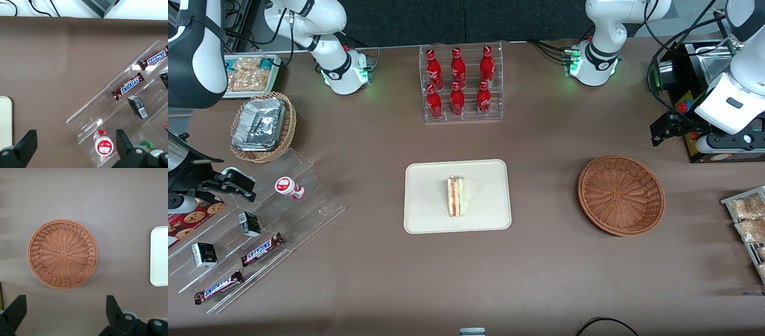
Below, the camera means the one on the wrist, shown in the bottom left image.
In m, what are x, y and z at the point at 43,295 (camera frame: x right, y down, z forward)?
(-0.189, 0.207, 0.626)

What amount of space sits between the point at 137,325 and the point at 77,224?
0.470m

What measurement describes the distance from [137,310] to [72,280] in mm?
337

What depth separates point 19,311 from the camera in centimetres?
12.6

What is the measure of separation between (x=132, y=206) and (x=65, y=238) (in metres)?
0.317

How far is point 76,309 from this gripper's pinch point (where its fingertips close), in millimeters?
523

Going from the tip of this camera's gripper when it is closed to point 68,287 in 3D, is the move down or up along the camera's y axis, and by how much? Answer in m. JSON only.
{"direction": "down", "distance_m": 0.094}

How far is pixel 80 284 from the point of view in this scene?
22.27 inches

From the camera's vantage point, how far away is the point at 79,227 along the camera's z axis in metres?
0.542

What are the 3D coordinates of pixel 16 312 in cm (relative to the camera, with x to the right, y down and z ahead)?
(-6.2, 5.5, 12.0)

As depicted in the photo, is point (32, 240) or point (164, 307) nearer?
point (32, 240)

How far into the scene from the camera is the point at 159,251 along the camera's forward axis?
609mm

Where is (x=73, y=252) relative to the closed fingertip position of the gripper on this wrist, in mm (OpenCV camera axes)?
(-26, -54, 433)

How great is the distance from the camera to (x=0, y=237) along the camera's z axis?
0.589 meters

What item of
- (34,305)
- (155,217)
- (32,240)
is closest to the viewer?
(32,240)

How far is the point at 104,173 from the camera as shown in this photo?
566 millimetres

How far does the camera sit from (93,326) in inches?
25.50

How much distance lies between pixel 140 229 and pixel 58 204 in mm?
369

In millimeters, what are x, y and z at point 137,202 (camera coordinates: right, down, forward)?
(226, -207, 583)

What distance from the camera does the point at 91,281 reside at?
621 millimetres

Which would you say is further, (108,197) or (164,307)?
(164,307)

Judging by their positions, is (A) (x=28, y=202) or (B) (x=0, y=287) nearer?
(A) (x=28, y=202)

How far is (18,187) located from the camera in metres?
0.565

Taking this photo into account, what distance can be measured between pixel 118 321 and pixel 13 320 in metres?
0.089

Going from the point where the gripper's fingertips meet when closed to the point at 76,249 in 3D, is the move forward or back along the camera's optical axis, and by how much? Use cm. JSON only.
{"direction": "forward", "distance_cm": 43.1}

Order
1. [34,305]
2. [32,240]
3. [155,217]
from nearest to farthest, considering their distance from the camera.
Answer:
[32,240] → [155,217] → [34,305]

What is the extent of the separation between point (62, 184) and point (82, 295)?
498 millimetres
